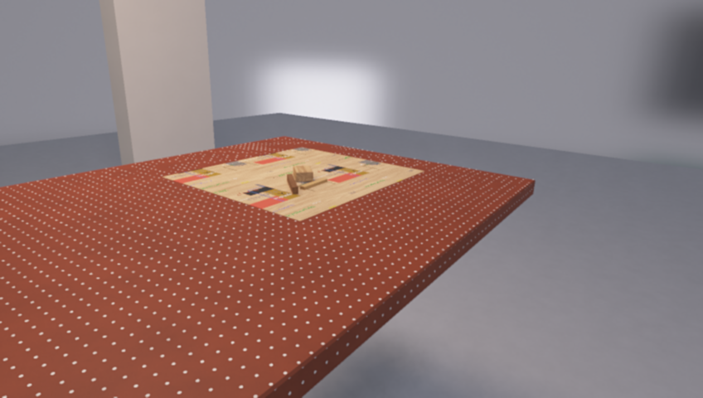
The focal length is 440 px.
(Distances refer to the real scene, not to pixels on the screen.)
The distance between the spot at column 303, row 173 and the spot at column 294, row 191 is 71 mm.
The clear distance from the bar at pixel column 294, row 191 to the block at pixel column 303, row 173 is 5 mm.
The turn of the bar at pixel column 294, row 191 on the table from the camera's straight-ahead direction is 15°.
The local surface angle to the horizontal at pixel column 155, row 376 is 0°.
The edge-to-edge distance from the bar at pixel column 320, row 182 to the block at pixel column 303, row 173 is 9 mm.
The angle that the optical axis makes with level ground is 18°.
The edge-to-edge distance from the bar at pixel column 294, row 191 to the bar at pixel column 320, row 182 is 6 mm.
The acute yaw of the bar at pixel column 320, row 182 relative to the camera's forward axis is 33°.
